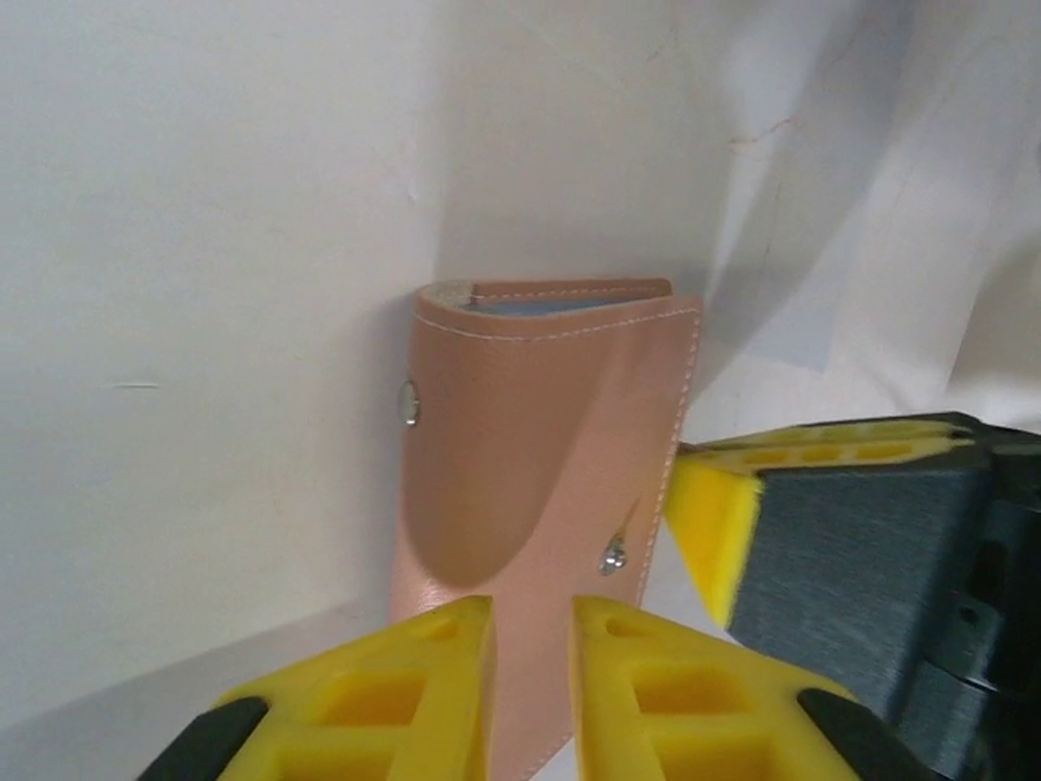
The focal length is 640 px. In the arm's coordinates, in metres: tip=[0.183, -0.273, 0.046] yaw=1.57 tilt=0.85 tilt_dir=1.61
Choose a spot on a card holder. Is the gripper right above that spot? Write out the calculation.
Card holder: pixel (537, 472)
Spot straight below the gripper: (473, 590)
Gap right in the picture ≈ 0.014 m
Gap up in the picture ≈ 0.016 m
Picture right, in the arm's axes = (cos(yaw), sin(yaw)) = (cos(1.57), sin(1.57)) = (0.001, 1.000)
Picture up, in the arm's axes = (-sin(yaw), cos(yaw)) = (-1.000, 0.001)
Move = gap right × picture right + gap up × picture up = 0.014 × (0.001, 1.000) + 0.016 × (-1.000, 0.001) = (-0.016, 0.014) m
Goal = tip + move = (0.183, -0.273) + (-0.016, 0.014) = (0.167, -0.259) m
Distance to move = √((-0.016)² + 0.014²) = 0.021 m
Lined up (within 0.02 m)? 0.021 ≥ 0.02, so no
